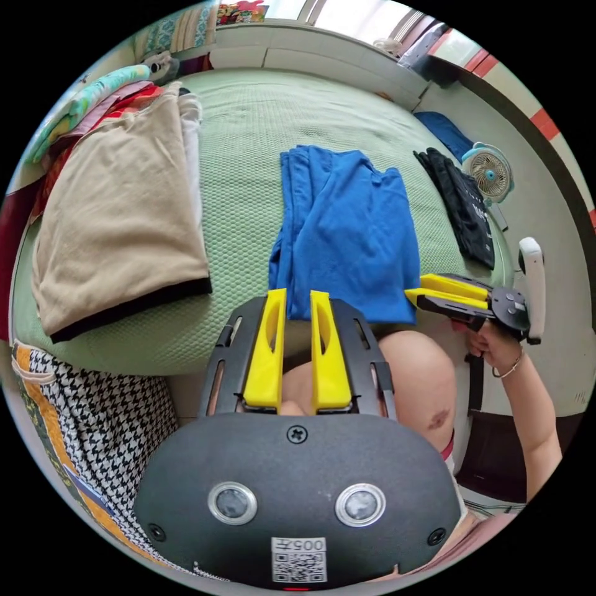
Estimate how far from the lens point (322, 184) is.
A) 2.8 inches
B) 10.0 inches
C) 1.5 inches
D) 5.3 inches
B
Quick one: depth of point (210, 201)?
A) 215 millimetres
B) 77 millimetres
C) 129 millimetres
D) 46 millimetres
A
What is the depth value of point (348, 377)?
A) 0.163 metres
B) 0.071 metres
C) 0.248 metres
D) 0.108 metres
B
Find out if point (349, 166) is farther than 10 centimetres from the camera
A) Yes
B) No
A
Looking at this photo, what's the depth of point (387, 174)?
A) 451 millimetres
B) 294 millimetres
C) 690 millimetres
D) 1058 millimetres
B
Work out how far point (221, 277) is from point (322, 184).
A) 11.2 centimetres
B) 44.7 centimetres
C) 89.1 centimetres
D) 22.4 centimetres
D
